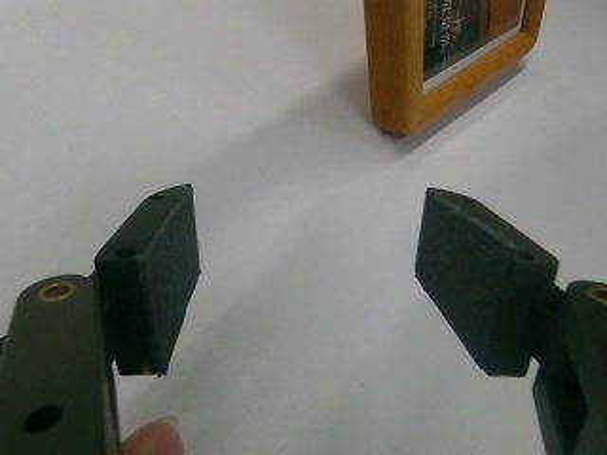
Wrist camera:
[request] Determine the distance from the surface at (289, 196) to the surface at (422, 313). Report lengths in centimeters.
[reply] Estimated: 6.9 centimeters.
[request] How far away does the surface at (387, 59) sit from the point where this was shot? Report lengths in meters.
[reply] Roughly 0.169 meters.
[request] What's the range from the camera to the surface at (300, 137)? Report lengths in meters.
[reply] The surface at (300, 137) sits about 0.190 meters away.
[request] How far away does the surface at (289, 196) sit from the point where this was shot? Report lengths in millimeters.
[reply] It's roughly 171 millimeters from the lens.
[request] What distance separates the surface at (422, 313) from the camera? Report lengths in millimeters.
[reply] Roughly 151 millimeters.
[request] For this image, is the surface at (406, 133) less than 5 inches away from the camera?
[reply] No
